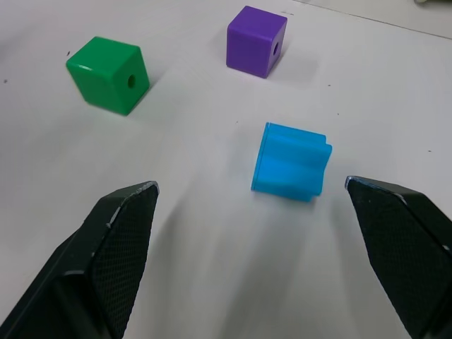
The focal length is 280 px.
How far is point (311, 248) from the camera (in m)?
0.120
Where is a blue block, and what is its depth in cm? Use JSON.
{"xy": [294, 155], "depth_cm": 12.1}
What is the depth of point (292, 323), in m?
0.104
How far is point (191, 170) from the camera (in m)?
0.142
